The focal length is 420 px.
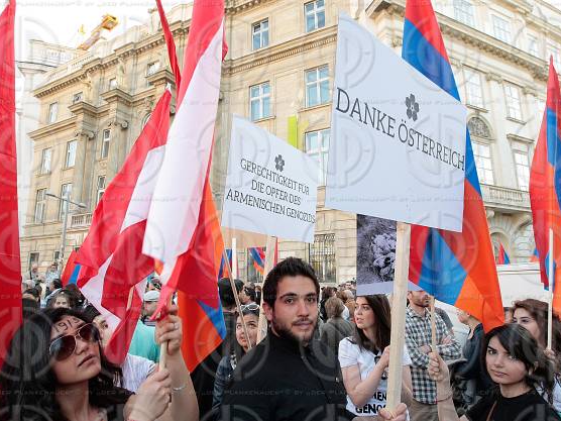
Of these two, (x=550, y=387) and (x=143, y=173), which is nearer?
(x=550, y=387)

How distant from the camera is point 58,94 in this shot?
26842 millimetres

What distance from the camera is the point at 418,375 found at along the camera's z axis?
10.5 ft

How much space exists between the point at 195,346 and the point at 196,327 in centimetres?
11

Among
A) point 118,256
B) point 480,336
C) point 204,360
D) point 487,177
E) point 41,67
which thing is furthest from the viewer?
point 41,67

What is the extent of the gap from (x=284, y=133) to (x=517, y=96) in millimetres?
10337

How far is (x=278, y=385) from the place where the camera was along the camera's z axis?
64.1 inches

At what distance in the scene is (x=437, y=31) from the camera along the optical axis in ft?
8.45

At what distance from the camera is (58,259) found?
21832mm

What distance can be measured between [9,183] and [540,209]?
3692 millimetres

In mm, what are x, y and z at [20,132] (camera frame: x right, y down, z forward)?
(-16566, -4953, 26944)

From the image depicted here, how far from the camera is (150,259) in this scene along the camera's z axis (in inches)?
91.2

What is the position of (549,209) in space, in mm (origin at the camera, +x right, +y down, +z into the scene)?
(2163, -8, 3356)

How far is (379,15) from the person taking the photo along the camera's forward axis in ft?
49.0

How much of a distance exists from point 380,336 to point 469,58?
1694 cm

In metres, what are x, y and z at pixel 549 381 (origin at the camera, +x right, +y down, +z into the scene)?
(1.35, 0.86, 2.10)

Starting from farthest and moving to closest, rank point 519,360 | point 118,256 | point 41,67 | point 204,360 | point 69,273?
point 41,67 → point 69,273 → point 204,360 → point 118,256 → point 519,360

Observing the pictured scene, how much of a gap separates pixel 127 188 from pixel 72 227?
68.8 feet

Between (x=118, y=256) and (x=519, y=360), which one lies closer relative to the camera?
(x=519, y=360)

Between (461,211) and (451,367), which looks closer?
(461,211)

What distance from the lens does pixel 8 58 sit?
2188 mm

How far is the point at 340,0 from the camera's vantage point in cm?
1653

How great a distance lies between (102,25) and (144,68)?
1306 cm
